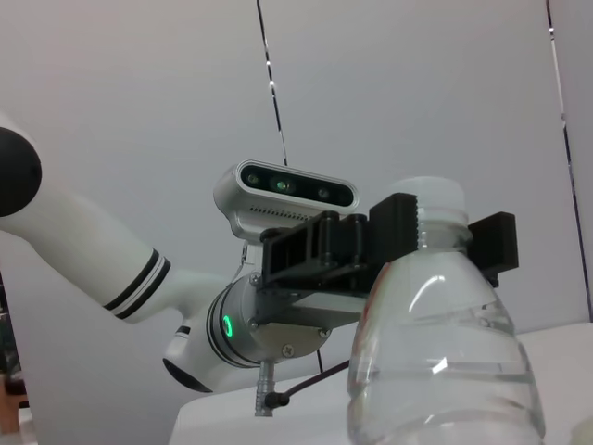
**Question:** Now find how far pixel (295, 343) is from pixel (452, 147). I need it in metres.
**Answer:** 0.548 metres

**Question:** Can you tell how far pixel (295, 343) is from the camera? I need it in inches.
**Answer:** 13.3 inches

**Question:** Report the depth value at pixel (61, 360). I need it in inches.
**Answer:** 30.1 inches

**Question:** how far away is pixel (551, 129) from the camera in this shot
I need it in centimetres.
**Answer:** 81.1 centimetres

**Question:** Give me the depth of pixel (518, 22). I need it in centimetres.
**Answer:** 80.3 centimetres

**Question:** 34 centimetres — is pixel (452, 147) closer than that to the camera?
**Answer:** no

